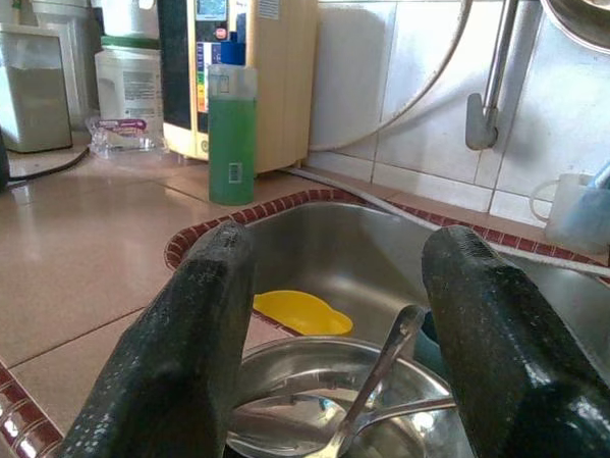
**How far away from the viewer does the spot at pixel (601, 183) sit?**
17.6 inches

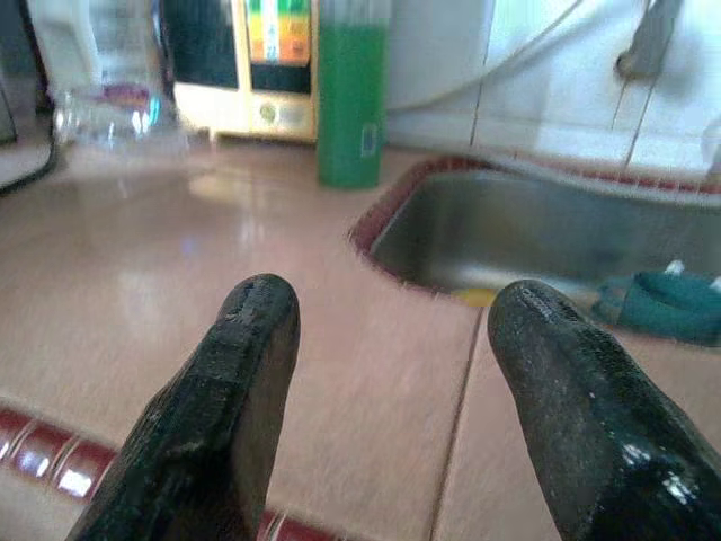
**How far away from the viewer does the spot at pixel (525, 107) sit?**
22.0 inches

